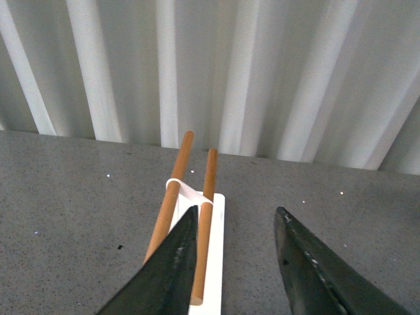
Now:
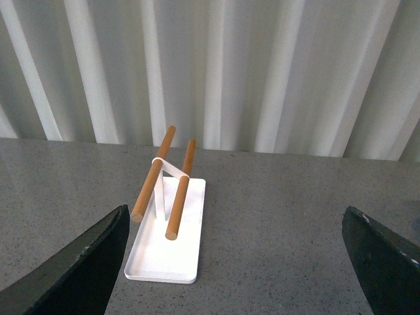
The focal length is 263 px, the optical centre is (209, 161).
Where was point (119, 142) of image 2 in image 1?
[121, 140]
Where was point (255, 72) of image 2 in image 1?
[289, 67]
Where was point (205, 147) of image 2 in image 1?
[221, 151]
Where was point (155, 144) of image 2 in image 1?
[163, 145]
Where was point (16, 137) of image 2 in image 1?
[2, 129]
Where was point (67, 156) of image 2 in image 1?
[61, 156]
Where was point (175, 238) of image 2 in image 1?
[201, 303]
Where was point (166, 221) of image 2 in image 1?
hidden
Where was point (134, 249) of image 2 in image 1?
hidden
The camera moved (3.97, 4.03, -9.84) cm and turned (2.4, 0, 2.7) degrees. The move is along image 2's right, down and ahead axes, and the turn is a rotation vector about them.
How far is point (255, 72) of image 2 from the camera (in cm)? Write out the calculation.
In image 1: (289, 67)
Lens distortion: small
Corrected for the turn = (289, 67) rotated by (-2.4, 0, -2.7) degrees = (284, 76)
Parallax in x = 284 - 255 = 29 px
Pixels from centre = 284 - 209 = 75 px
Depth = (focal length * move right - pixels from centre * move ahead) / parallax = (263 * 3.97 - 75 * (-9.84)) / 29 = (1044.11 - (-738)) / 29 = 1782.11 / 29 = 61.5 cm
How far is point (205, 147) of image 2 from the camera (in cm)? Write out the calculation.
In image 1: (221, 151)
Lens distortion: small
Corrected for the turn = (221, 151) rotated by (-2.4, 0, -2.7) degrees = (221, 161)
Parallax in x = 221 - 205 = 16 px
Pixels from centre = 221 - 209 = 12 px
Depth = (focal length * move right - pixels from centre * move ahead) / parallax = (263 * 3.97 - 12 * (-9.84)) / 16 = (1044.11 - (-118.08)) / 16 = 1162.19 / 16 = 72.6 cm
